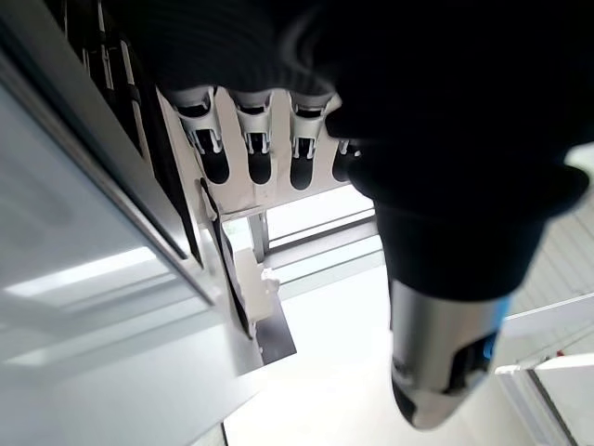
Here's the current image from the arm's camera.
further back: point (x=60, y=152) or point (x=174, y=257): point (x=174, y=257)
further back: point (x=259, y=124) or point (x=22, y=156): point (x=259, y=124)
further back: point (x=141, y=338) or point (x=66, y=315): point (x=141, y=338)
point (x=191, y=63) depth estimate (centimetres): 7.8
